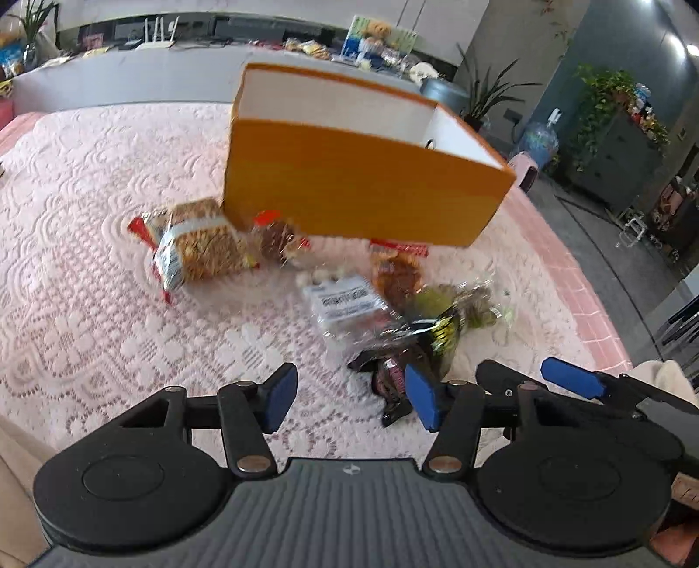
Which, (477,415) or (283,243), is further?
(283,243)

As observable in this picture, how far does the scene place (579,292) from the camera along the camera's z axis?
1.406ft

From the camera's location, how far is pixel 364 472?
0.06 metres

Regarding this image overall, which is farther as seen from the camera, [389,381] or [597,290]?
[597,290]

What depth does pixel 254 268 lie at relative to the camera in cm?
27.4

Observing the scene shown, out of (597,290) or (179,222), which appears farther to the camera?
(597,290)

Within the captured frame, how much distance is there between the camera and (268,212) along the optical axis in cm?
26.4

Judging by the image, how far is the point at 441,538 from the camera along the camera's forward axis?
44 millimetres

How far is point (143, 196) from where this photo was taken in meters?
0.29

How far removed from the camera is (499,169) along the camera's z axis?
0.972 ft

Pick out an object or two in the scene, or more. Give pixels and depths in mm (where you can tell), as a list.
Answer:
- red-brown packet [396, 273]: 307 mm
- clear labelled packet [345, 302]
- peanut bag [197, 245]: 218 mm
- pink lace cloth [88, 271]
- orange box [363, 192]: 290 mm

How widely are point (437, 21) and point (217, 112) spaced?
5.709 feet

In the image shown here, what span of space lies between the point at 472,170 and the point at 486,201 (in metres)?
0.05

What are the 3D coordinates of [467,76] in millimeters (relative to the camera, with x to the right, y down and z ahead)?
(767, -1405, 1688)

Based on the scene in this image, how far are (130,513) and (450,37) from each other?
7.293 feet

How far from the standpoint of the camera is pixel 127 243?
247mm

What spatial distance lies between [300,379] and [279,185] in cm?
16.0

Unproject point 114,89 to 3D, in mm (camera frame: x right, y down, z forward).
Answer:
(-1250, -1070, 1125)
